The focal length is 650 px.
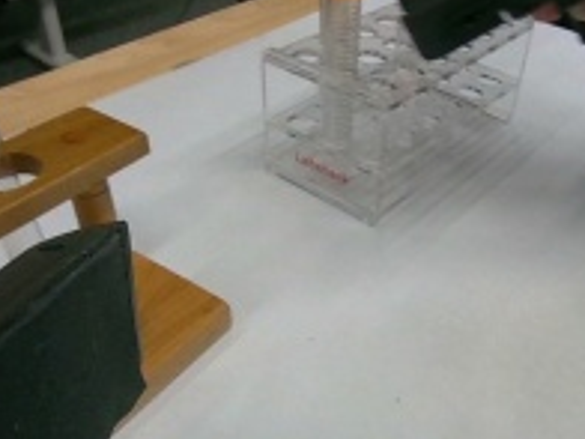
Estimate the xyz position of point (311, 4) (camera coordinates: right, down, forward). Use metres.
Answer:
(0.021, -0.211, 0.643)

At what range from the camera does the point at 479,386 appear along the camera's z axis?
10.12 inches

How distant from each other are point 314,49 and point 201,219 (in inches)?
4.23

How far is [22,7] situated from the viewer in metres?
2.18

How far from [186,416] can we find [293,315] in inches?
2.56

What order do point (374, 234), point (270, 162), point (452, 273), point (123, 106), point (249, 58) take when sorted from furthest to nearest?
point (249, 58) > point (123, 106) > point (270, 162) > point (374, 234) > point (452, 273)

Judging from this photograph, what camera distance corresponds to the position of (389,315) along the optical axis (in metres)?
0.29

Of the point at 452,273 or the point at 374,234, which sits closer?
the point at 452,273

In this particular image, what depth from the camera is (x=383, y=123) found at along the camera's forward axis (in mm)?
306

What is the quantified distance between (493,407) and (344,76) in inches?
6.65

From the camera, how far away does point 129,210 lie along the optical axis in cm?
35.3

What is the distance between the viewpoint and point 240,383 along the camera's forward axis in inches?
10.35

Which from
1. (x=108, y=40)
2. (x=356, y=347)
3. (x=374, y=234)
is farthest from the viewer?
(x=108, y=40)

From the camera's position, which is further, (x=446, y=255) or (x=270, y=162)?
(x=270, y=162)

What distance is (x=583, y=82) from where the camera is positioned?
474 millimetres

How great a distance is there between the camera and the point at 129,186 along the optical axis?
37.1cm

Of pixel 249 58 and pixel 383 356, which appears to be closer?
pixel 383 356

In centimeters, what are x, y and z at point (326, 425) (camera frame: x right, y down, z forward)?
(1.4, 7.8, 24.6)

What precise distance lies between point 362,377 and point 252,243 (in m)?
0.10

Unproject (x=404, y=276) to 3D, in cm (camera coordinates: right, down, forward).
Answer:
(5.5, 2.8, 31.0)

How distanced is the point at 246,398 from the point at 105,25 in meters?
2.06

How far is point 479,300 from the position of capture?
29.6 centimetres

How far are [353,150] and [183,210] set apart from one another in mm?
95
